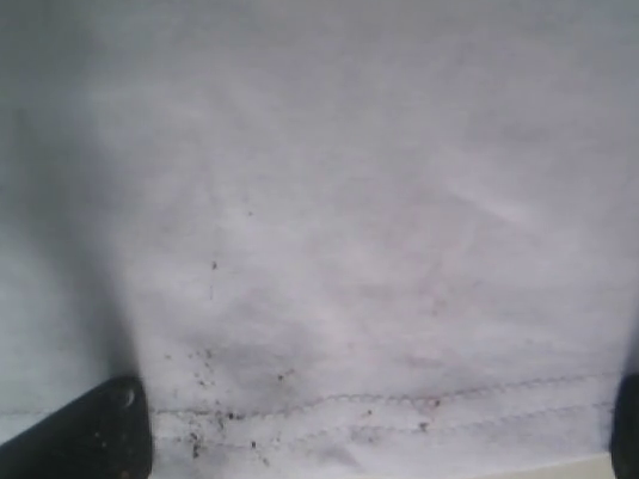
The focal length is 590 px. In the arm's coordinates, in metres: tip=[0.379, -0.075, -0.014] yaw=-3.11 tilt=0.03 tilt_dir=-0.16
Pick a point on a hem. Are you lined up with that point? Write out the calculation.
Hem: at (382, 424)
Where the gripper would land: (387, 421)
Error right in the picture ≈ -0.001 m
Error up in the picture ≈ 0.000 m
Picture right, in the arm's axes = (cos(yaw), sin(yaw)) = (cos(-3.11), sin(-3.11)) = (-1.000, -0.032)
Picture up, in the arm's axes = (-sin(yaw), cos(yaw)) = (0.032, -1.000)
Move = error right * picture right + error up * picture up = -0.001 * (-1.000, -0.032) + 0.000 * (0.032, -1.000) = (0.001, 0.000) m
Target = tip + move = (0.379, -0.075) + (0.001, 0.000) = (0.380, -0.075) m
Length of the move = sqrt(0.001^2 + 0.000^2) = 0.001 m
Lined up (within 0.02 m)? 0.001 < 0.02, so yes
